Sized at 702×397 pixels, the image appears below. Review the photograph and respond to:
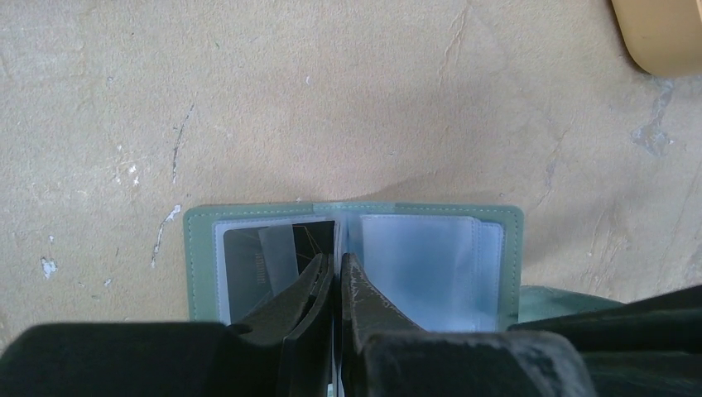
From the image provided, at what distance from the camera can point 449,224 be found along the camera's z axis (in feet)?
0.518

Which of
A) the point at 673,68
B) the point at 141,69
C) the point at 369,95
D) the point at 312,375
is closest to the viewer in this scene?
the point at 312,375

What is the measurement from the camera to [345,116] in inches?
6.92

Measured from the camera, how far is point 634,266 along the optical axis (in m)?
0.240

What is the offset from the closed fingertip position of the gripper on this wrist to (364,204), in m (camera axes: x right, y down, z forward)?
(0.012, -0.024, 0.032)

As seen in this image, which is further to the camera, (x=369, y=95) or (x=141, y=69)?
(x=369, y=95)

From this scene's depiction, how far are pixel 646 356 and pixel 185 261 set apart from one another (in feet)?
0.578

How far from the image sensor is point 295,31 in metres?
0.165

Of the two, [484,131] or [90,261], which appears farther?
[484,131]

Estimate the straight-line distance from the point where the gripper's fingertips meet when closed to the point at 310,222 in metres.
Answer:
0.029

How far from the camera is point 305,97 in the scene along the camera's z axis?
0.557ft

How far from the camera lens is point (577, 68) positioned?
0.209 m

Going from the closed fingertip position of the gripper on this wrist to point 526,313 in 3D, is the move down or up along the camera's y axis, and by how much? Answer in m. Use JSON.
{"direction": "down", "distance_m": 0.028}

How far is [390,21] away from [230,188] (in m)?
0.113

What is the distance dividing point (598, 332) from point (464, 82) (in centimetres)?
13.2

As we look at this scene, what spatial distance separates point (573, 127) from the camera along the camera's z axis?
0.699ft

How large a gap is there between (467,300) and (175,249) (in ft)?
0.444

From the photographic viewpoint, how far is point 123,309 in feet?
0.522

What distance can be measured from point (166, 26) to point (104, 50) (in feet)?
0.087

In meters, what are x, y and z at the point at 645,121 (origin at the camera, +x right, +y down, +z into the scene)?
(0.187, -0.052, 0.227)

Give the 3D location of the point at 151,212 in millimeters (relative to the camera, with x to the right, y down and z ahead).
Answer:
(-91, 5, 158)

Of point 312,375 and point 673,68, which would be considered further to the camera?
point 673,68

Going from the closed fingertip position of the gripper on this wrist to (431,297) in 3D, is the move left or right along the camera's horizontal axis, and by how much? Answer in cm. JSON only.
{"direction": "right", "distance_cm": 4.2}

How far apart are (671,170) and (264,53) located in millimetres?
271

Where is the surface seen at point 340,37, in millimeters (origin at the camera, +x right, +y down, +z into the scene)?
(-8, -79, 171)

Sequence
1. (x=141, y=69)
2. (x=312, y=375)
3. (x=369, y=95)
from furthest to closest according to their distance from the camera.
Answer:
(x=369, y=95) > (x=141, y=69) > (x=312, y=375)

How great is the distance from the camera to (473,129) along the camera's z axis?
19.5cm
